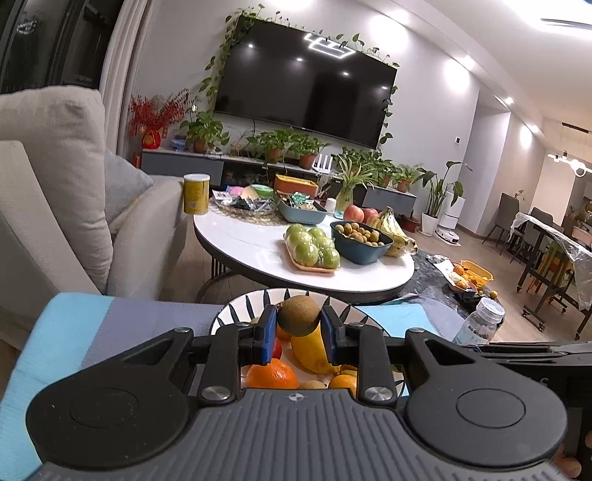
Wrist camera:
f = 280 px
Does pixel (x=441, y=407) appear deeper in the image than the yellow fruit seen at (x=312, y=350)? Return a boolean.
false

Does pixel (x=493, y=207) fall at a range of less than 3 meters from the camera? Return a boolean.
false

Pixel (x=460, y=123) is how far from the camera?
approximately 294.3 centimeters

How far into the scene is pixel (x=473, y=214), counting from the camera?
approximately 382.4 centimeters

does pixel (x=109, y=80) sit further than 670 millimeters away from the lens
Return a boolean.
true

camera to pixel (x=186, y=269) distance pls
approximately 133.1 centimeters

